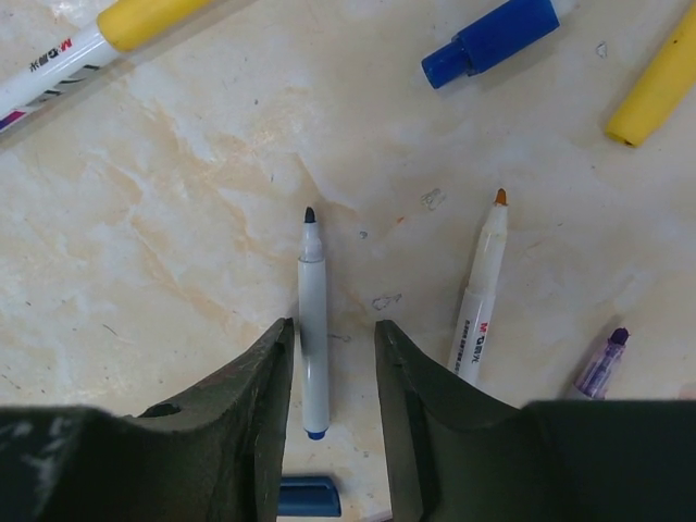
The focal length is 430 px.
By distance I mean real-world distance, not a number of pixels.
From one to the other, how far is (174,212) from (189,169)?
16 millimetres

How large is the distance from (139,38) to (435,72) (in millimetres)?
82

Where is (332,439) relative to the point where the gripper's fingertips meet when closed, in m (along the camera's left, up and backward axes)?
(0.003, -0.050, -0.021)

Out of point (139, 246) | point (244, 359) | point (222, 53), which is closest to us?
point (244, 359)

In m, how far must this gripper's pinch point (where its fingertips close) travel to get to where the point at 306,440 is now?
0.057

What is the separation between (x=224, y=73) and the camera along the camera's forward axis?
0.125m

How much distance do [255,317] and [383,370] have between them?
56 millimetres

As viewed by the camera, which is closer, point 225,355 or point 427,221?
point 427,221

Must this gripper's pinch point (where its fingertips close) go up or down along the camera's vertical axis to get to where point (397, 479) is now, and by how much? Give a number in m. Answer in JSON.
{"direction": "down", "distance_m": 0.027}

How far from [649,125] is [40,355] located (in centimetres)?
22.0

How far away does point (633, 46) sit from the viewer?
0.117 m

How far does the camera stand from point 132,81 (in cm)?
12.7

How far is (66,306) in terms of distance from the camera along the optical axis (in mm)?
155

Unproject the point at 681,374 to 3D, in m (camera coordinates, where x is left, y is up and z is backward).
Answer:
(-0.121, -0.040, -0.152)

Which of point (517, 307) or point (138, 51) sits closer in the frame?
point (138, 51)

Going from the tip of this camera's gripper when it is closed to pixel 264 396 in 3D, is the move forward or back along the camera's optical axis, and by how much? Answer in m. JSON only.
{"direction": "back", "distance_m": 0.061}

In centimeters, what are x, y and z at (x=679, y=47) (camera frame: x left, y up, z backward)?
(-8.6, 5.7, -11.0)

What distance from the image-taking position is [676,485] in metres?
0.031

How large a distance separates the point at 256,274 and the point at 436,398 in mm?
86

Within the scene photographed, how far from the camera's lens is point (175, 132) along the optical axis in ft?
0.431

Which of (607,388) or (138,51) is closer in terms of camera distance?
(138,51)

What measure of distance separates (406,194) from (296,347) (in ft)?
0.223

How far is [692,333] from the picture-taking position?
147 mm

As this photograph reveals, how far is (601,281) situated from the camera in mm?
142

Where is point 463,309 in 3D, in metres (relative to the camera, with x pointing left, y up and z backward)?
(-0.039, -0.015, -0.142)

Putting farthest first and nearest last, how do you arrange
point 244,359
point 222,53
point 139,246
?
point 139,246, point 222,53, point 244,359

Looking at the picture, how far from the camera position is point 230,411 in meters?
0.069
